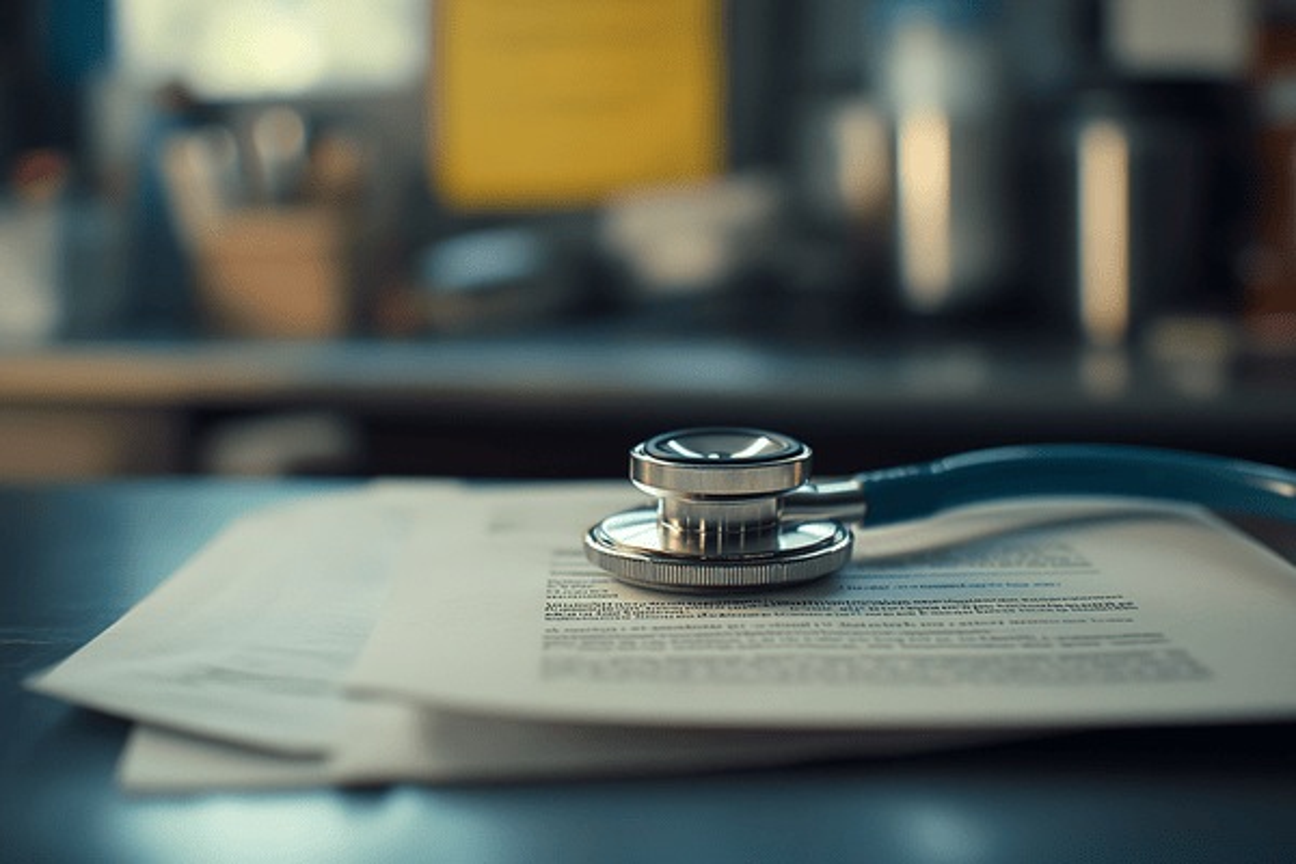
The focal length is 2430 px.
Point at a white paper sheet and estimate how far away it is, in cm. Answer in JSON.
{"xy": [489, 754], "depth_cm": 40.3}
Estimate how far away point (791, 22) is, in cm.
133.5
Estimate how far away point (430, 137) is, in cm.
137.0
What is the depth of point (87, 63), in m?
1.395
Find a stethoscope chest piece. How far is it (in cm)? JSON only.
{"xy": [718, 517], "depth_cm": 48.1}
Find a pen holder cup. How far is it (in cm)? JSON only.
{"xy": [277, 275], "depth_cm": 118.6}
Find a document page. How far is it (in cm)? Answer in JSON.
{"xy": [253, 623], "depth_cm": 46.9}
